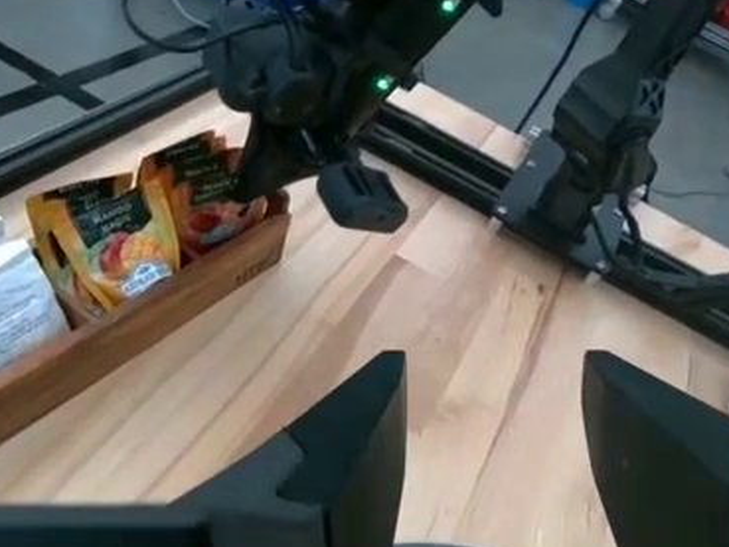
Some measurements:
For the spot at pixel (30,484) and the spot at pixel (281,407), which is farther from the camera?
spot at pixel (281,407)
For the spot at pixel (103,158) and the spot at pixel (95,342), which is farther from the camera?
spot at pixel (103,158)
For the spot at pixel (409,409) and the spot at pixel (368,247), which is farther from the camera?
spot at pixel (368,247)
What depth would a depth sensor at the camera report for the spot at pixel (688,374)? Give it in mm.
541
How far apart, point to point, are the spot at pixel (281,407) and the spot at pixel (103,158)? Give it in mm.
267
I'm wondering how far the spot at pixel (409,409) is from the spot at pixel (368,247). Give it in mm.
160
